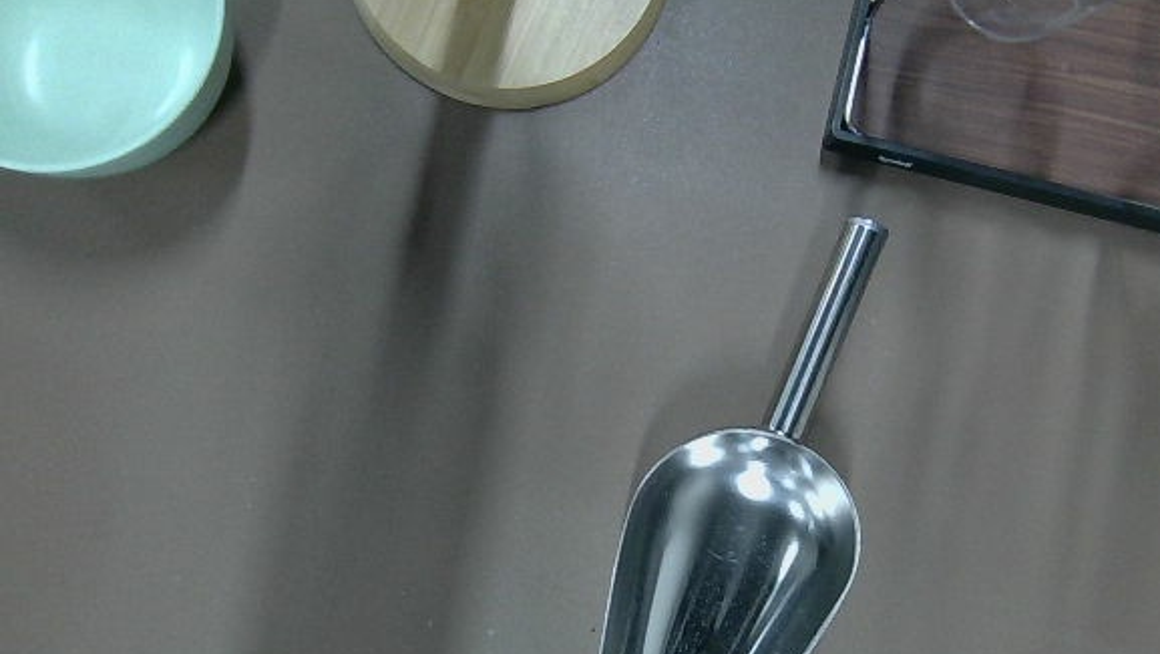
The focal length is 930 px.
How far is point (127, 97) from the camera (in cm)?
40.7
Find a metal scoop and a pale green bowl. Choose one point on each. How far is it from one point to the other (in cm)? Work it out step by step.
Metal scoop: at (738, 540), depth ≈ 39.6 cm
Pale green bowl: at (113, 41), depth ≈ 40.7 cm
Gap in the image plane ≈ 35.0 cm
Depth gap = 40.7 - 39.6 = 1.1 cm
Distance = √(gap in the image plane² + depth gap²) = √(35.0² + 1.1²) = 35.0 cm
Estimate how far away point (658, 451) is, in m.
0.424
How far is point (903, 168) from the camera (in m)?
0.433
